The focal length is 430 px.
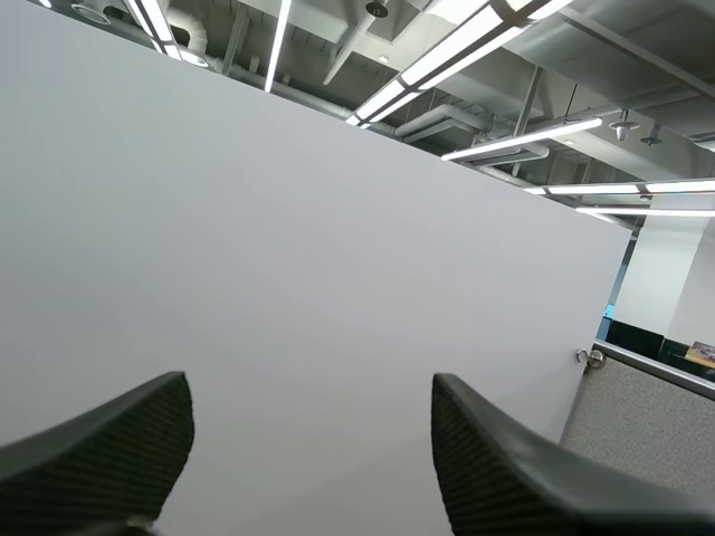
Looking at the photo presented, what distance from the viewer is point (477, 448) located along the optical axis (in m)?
0.081

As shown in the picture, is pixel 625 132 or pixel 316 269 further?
pixel 625 132

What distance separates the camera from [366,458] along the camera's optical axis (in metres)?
0.450

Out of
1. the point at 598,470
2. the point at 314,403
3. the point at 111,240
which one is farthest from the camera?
the point at 314,403

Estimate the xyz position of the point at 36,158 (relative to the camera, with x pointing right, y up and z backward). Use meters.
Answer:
(-0.244, 0.087, -0.323)

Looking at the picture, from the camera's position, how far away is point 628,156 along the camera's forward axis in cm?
324.2

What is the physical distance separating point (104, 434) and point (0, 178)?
1.125 feet

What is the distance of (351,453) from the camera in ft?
1.458

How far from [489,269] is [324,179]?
19.3 cm

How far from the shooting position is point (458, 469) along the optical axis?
0.295ft

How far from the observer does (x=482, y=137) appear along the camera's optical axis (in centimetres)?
365.3

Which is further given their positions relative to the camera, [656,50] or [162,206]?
[656,50]

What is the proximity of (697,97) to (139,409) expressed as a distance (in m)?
2.985

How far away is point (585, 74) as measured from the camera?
2249 mm

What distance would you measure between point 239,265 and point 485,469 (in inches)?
13.00

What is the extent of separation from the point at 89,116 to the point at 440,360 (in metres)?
0.379

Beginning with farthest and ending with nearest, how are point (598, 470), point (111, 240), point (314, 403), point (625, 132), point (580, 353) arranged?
1. point (625, 132)
2. point (580, 353)
3. point (314, 403)
4. point (111, 240)
5. point (598, 470)

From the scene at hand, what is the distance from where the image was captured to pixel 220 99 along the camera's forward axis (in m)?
0.349

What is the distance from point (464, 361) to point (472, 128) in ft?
11.428

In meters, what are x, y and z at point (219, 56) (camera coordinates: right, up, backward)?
(-1.175, 1.808, -3.588)

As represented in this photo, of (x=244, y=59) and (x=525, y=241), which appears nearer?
(x=525, y=241)

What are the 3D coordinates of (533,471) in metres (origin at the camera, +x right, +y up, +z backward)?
(0.026, -0.030, -0.064)

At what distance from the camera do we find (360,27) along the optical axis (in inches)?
100.75
